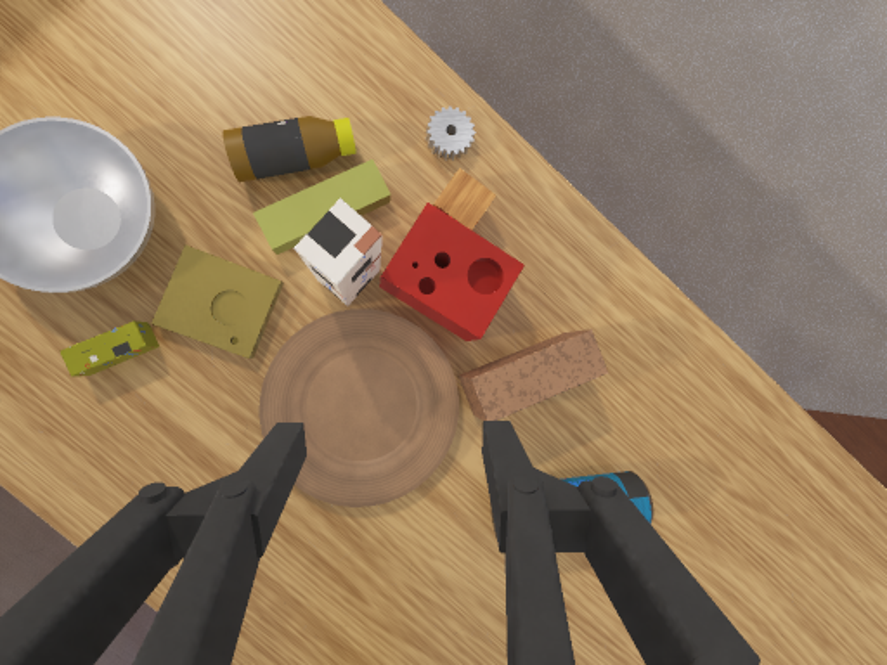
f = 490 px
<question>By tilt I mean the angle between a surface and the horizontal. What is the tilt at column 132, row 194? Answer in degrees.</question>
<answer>~34°.</answer>
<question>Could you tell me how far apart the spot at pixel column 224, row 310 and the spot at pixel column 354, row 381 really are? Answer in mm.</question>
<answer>~126 millimetres.</answer>
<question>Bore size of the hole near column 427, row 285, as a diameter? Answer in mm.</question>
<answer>~14 millimetres.</answer>
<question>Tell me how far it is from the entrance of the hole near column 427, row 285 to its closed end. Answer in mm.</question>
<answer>~15 millimetres.</answer>
